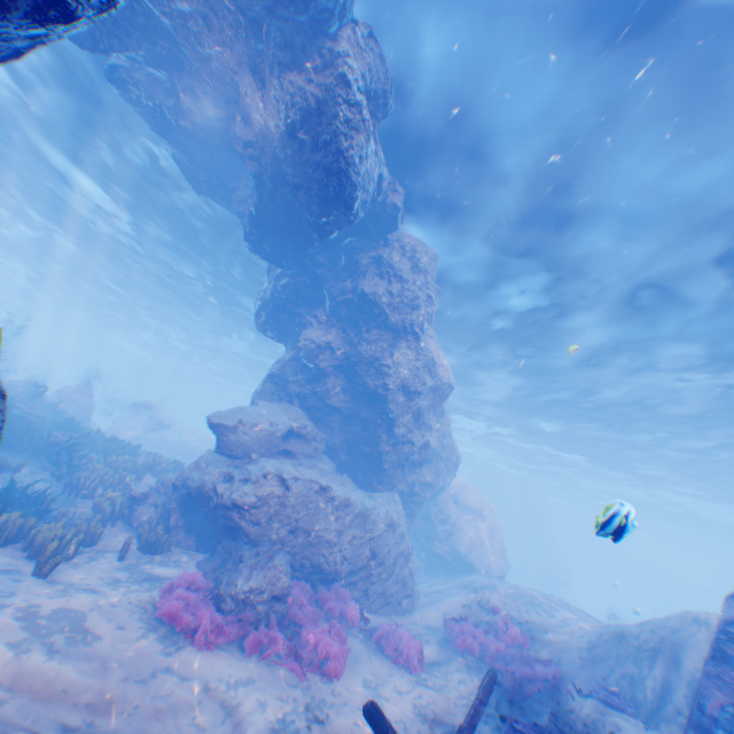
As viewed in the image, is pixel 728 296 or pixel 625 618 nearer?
pixel 728 296

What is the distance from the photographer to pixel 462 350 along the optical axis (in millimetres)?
21281

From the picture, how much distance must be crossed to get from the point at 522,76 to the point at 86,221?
23.9m

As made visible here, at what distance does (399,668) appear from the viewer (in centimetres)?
912

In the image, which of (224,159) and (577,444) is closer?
(224,159)

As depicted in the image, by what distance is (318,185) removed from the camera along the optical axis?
8.84 metres

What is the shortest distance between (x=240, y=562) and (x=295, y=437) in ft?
16.2

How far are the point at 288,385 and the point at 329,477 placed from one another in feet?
13.9

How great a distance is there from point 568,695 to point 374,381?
8.97 meters

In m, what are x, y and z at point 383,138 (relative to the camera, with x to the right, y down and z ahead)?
(0.48, -6.67, 10.70)

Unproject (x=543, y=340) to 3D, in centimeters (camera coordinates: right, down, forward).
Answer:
(848, -130, 1769)

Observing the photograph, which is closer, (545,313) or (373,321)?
(373,321)

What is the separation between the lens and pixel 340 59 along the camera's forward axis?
24.5ft

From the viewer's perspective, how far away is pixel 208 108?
937cm

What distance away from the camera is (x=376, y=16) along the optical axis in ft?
26.6

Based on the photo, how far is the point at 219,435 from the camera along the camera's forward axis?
11438 millimetres

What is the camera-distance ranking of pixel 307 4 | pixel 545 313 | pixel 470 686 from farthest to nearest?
1. pixel 545 313
2. pixel 470 686
3. pixel 307 4

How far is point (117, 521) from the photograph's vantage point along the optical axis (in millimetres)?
10969

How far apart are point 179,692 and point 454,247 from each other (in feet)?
46.1

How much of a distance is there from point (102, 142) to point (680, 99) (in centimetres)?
1888

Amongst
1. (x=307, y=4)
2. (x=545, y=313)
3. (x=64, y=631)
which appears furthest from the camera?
(x=545, y=313)

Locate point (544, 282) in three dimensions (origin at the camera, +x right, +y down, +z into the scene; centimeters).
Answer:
(679, -323, 1407)

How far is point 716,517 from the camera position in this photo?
3725 centimetres
